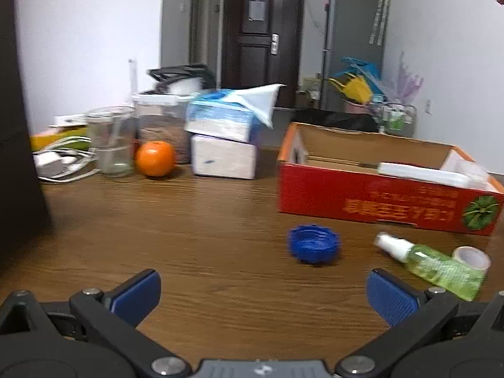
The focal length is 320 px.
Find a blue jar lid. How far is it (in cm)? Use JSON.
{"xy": [314, 243], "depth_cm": 35.1}
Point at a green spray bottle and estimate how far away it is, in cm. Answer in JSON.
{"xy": [437, 265], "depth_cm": 29.2}
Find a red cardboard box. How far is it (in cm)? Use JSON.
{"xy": [392, 201], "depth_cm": 39.4}
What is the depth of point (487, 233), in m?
0.391
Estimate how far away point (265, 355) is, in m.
0.227
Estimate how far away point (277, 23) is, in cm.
428.7
